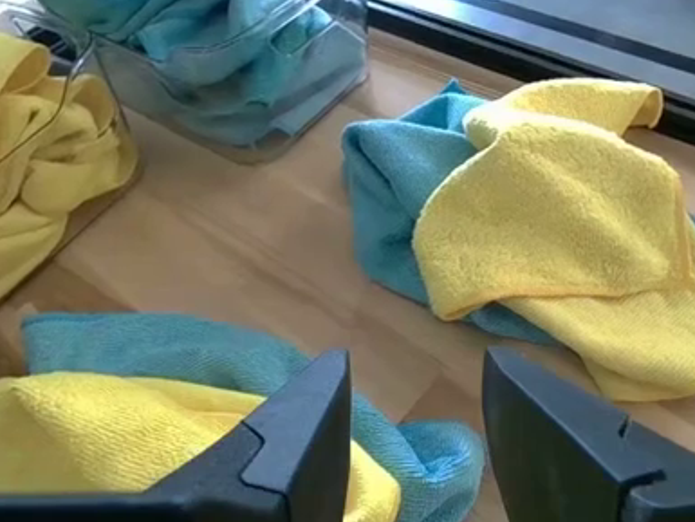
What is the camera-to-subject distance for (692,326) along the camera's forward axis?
0.947ft

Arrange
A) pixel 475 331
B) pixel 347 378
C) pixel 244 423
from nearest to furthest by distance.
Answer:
1. pixel 244 423
2. pixel 347 378
3. pixel 475 331

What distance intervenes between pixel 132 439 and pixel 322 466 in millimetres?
199

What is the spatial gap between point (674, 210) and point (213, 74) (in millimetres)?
306

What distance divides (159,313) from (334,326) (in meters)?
0.103

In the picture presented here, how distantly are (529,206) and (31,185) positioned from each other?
311 millimetres

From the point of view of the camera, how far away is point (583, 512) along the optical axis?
6.6 cm

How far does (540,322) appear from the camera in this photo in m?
0.288

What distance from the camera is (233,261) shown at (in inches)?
15.37

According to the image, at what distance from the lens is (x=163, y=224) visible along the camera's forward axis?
423 millimetres

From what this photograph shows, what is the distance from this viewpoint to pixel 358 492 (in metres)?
0.231

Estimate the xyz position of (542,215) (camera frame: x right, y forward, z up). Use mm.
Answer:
(100, 297, 23)

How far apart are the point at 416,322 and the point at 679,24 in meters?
1.979

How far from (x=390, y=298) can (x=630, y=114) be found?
0.641ft

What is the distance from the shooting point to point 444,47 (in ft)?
1.614

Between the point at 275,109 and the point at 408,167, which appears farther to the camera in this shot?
the point at 275,109

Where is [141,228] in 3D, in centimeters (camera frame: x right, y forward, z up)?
(-14.7, 42.5, 2.3)

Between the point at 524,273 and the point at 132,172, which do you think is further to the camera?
the point at 132,172

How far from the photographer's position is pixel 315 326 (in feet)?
1.142

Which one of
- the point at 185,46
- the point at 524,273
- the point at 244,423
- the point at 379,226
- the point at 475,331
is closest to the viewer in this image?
the point at 244,423

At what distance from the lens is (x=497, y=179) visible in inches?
11.72

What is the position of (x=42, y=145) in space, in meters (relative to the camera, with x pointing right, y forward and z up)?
(-0.195, 0.381, 0.074)

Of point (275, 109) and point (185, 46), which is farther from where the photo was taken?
point (275, 109)
